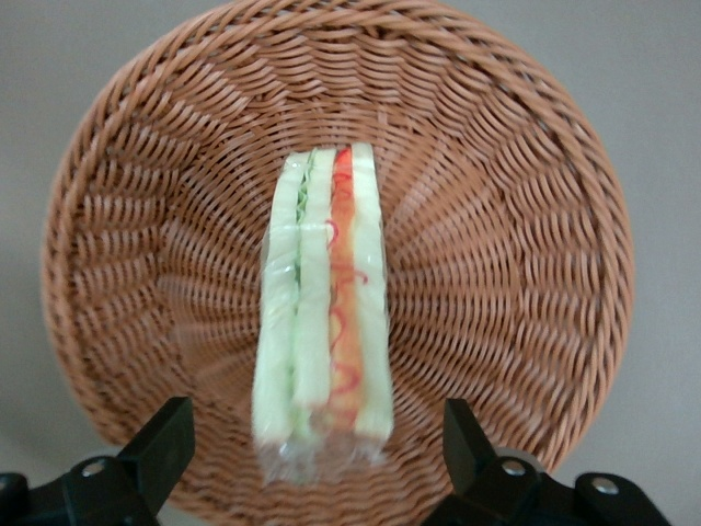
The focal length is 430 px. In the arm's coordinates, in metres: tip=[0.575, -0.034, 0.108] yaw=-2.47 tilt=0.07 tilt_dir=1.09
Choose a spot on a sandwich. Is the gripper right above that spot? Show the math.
Sandwich: at (323, 318)
Spot straight below the gripper: (322, 404)
Gap right in the picture ≈ 0.001 m
Gap up in the picture ≈ 0.035 m
Picture right, in the arm's axes = (cos(yaw), sin(yaw)) = (cos(-2.47), sin(-2.47)) = (-0.783, -0.622)
Picture up, in the arm's axes = (-sin(yaw), cos(yaw)) = (0.622, -0.783)
Move = gap right · picture right + gap up · picture up = 0.001 · (-0.783, -0.622) + 0.035 · (0.622, -0.783) = (0.021, -0.028) m
New position = tip + move = (0.575, -0.034) + (0.021, -0.028) = (0.596, -0.062) m
Distance to move = √(0.021² + (-0.028)²) = 0.035 m
Lined up (within 0.02 m)? 0.035 ≥ 0.02, so no
